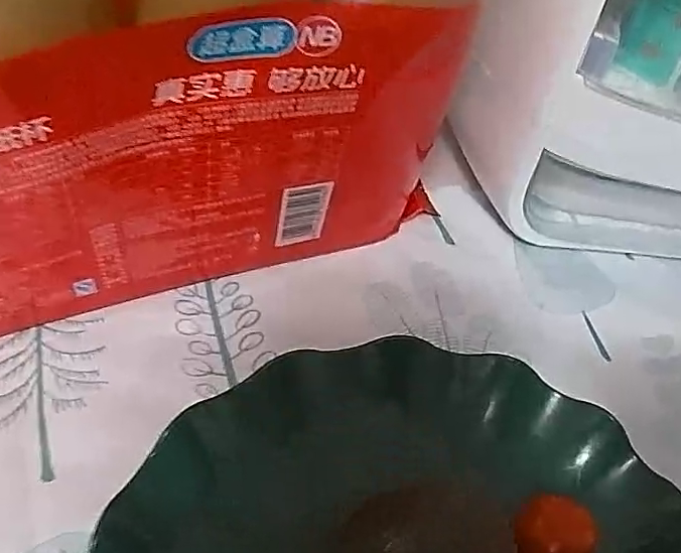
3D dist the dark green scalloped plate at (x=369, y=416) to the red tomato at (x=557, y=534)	86 mm.
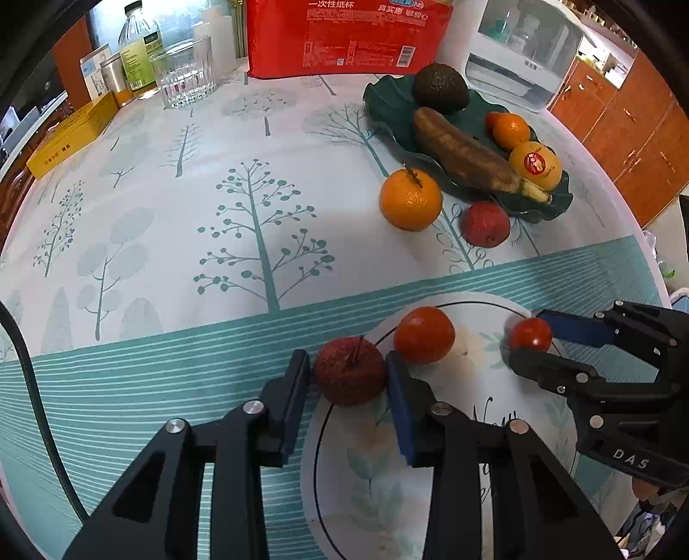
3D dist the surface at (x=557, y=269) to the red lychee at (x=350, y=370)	204 mm.
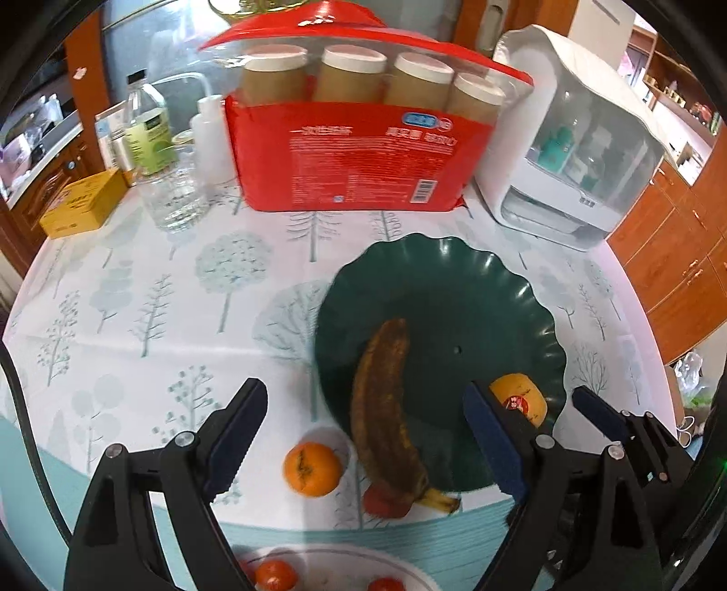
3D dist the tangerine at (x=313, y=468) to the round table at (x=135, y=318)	229 mm.
